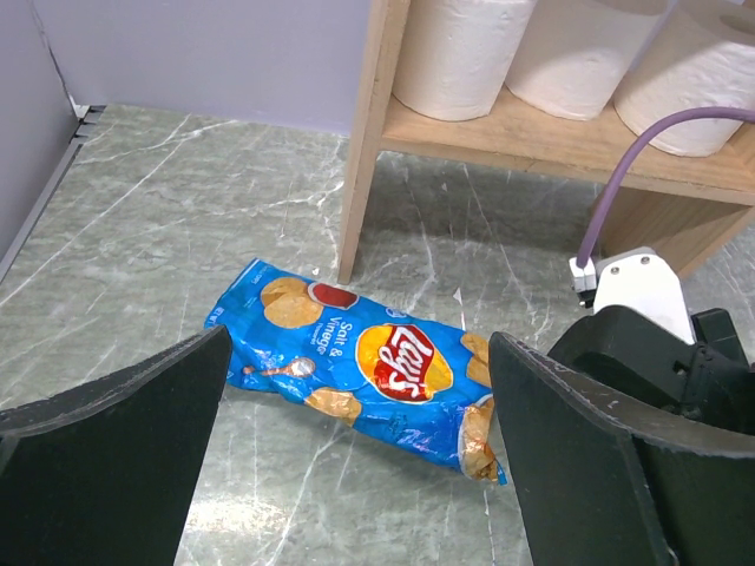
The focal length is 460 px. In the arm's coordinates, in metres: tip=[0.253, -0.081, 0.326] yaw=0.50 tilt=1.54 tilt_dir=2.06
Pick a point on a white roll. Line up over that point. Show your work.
White roll: at (460, 46)
Where the gripper would land: (296, 524)
Gap right in the image ~ 0.075 m
Gap up in the image ~ 0.294 m
Image right, in the arm's axes = (cos(yaw), sin(yaw)) = (cos(0.50), sin(0.50)) = (0.878, 0.479)
Image up, in the arm's axes = (-sin(yaw), cos(yaw)) = (-0.479, 0.878)
Move = gap right * image right + gap up * image up = 0.075 * (0.878, 0.479) + 0.294 * (-0.479, 0.878) = (-0.075, 0.294) m
New position = tip + move = (0.253, -0.081) + (-0.075, 0.294) = (0.178, 0.213) m
Length of the move = sqrt((-0.075)**2 + 0.294**2) = 0.303 m
Lined up already (within 0.02 m)? 0.303 >= 0.02, so no
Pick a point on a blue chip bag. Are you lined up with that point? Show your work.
Blue chip bag: at (405, 377)
Where the gripper would land: (296, 524)
Gap right in the image ~ 0.080 m
Gap up in the image ~ 0.110 m
Image right, in the arm's axes = (cos(yaw), sin(yaw)) = (cos(0.50), sin(0.50)) = (0.878, 0.479)
Image up, in the arm's axes = (-sin(yaw), cos(yaw)) = (-0.479, 0.878)
Move = gap right * image right + gap up * image up = 0.080 * (0.878, 0.479) + 0.110 * (-0.479, 0.878) = (0.018, 0.135) m
New position = tip + move = (0.253, -0.081) + (0.018, 0.135) = (0.271, 0.054) m
Length of the move = sqrt(0.018**2 + 0.135**2) = 0.136 m
Lined up (within 0.02 m)? 0.136 >= 0.02, so no
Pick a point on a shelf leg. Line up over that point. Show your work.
Shelf leg: at (386, 26)
Where the gripper would land: (296, 524)
Gap right in the image ~ 0.011 m
Gap up in the image ~ 0.254 m
Image right, in the arm's axes = (cos(yaw), sin(yaw)) = (cos(0.50), sin(0.50)) = (0.878, 0.479)
Image up, in the arm's axes = (-sin(yaw), cos(yaw)) = (-0.479, 0.878)
Move = gap right * image right + gap up * image up = 0.011 * (0.878, 0.479) + 0.254 * (-0.479, 0.878) = (-0.112, 0.228) m
New position = tip + move = (0.253, -0.081) + (-0.112, 0.228) = (0.141, 0.147) m
Length of the move = sqrt((-0.112)**2 + 0.228**2) = 0.254 m
Lined up already (within 0.02 m)? 0.254 >= 0.02, so no
